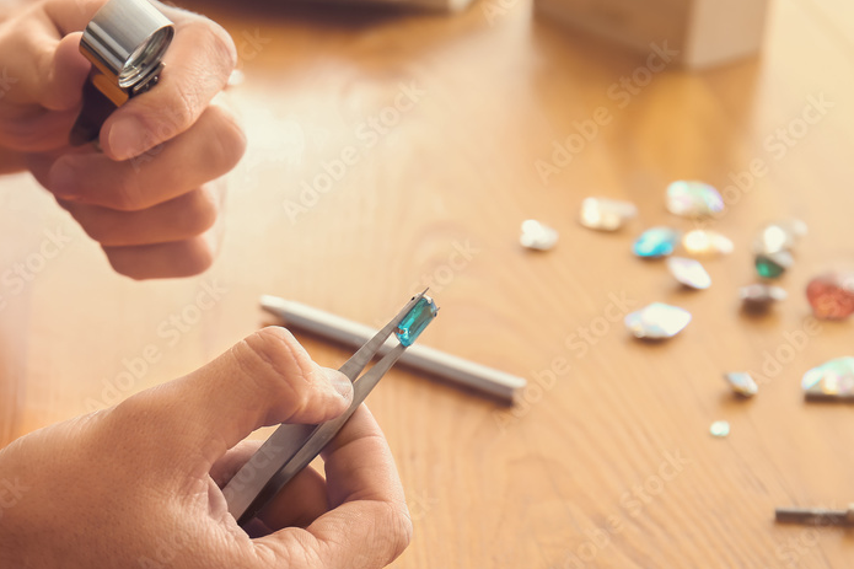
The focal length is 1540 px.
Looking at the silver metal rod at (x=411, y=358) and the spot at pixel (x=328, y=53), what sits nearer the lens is the silver metal rod at (x=411, y=358).
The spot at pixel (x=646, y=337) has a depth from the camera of 0.72 m.
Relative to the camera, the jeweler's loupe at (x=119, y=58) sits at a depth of 0.63 m.
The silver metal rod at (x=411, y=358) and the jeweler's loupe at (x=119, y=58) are 0.19 m apart.
